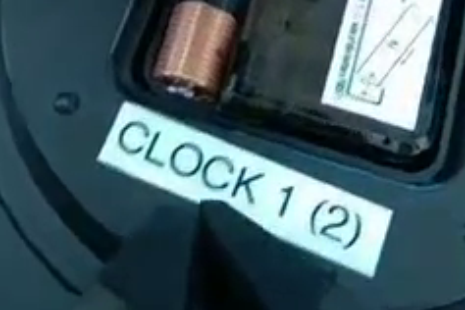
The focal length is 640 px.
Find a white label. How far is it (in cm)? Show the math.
Pixel: (379, 67)
Edge pixels: (340, 31), (429, 54)
Size in pixels = sqrt((429 - 340)^2 + (54 - 31)^2) = 92 px
True size ≈ 2.1 cm
Distance from the camera = focal length * true size / size in pixels = 640 * 2.1 / 92 = 14.6 cm
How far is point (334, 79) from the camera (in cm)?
14.2
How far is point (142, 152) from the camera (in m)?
0.137
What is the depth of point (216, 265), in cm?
9.0
